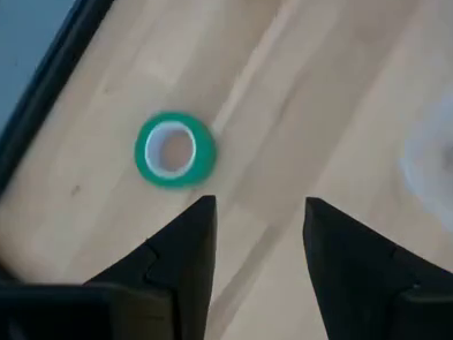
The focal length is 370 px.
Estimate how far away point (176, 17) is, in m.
0.328
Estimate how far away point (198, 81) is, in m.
0.315
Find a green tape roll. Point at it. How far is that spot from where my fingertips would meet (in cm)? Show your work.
Where the fingertips would meet: at (258, 212), depth ~ 11.0 cm
Green tape roll: at (170, 122), depth ~ 29.0 cm
Ahead = object depth - fingertip depth = 29.0 - 11.0 = 18.0 cm
Right of the fingertips ~ -5.2 cm
Down from the fingertips ~ -3.8 cm
Total distance = sqrt(ahead**2 + right**2 + down**2) = sqrt(18.0**2 + (-5.2)**2 + (-3.8)**2) = 19.1 cm
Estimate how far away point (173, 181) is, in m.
0.287
